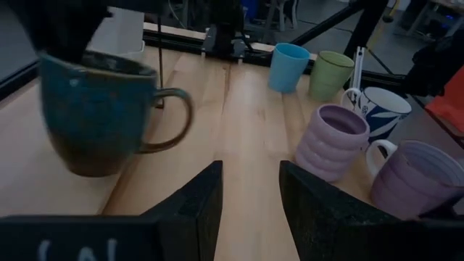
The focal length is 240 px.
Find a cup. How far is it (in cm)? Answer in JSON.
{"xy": [100, 94], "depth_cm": 17.9}
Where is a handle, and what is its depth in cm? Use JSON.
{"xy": [382, 143], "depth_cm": 36.5}
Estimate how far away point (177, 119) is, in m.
0.46
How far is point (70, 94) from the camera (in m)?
0.18
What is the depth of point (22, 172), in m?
0.27
